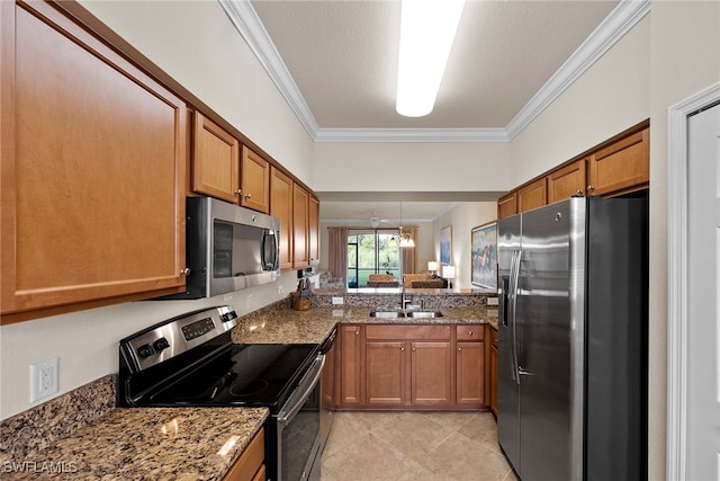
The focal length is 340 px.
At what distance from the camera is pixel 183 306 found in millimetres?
1746

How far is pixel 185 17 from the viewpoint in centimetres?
129

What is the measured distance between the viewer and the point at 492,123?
3.16 metres

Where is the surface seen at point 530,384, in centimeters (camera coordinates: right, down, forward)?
(97, 82, 191)

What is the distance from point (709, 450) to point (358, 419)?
234 centimetres

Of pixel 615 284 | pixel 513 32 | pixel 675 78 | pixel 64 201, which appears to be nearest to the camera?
pixel 64 201

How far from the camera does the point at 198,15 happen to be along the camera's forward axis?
138 cm

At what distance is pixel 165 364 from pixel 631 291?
6.94 ft

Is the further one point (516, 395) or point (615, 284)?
point (516, 395)

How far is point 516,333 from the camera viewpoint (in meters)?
2.03

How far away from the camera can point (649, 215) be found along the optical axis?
1.42 m

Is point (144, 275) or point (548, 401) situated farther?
point (548, 401)

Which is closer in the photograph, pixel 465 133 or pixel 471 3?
pixel 471 3

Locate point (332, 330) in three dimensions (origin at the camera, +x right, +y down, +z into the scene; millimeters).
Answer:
(-212, 691, 2584)

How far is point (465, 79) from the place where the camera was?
239 centimetres

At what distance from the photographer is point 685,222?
1209 mm

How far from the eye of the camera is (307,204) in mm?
3305

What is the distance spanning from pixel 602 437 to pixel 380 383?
1.84 m

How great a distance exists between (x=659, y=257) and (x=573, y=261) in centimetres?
30

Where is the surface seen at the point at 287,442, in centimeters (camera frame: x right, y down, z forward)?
(-30, 83, 139)

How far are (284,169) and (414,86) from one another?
1104mm

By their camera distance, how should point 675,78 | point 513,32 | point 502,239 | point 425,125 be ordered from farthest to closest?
point 425,125 > point 502,239 > point 513,32 > point 675,78

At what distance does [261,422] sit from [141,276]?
2.12 feet
